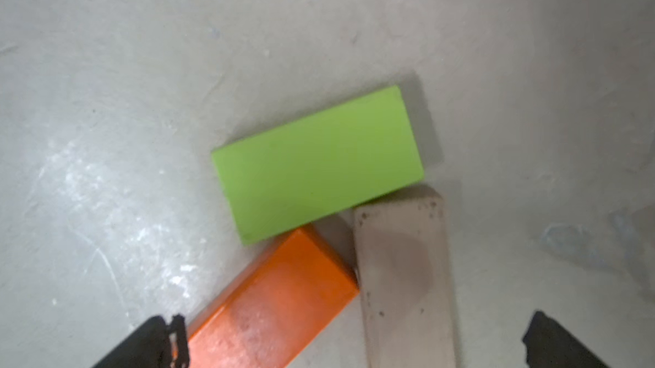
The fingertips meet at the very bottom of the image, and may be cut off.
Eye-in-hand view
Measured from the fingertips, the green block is 5 cm away.
